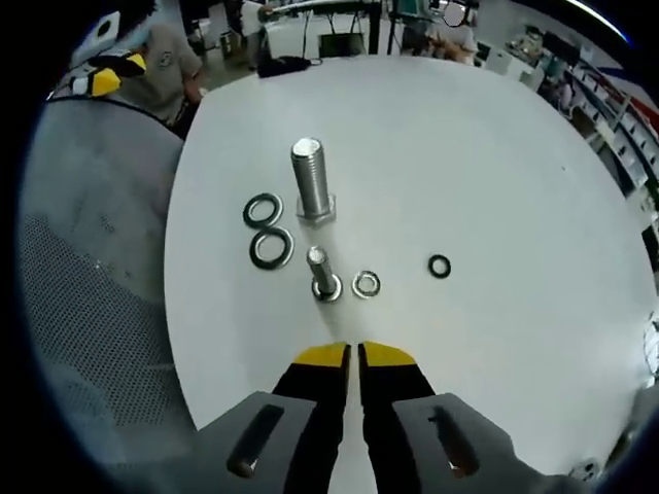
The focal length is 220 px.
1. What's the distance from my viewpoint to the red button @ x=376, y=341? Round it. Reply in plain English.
I don't see a red button.
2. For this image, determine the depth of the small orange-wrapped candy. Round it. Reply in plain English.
This photo doesn't show any small orange-wrapped candy.
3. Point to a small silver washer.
x=366, y=284
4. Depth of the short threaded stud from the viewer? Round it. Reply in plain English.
I'd say 4 inches.
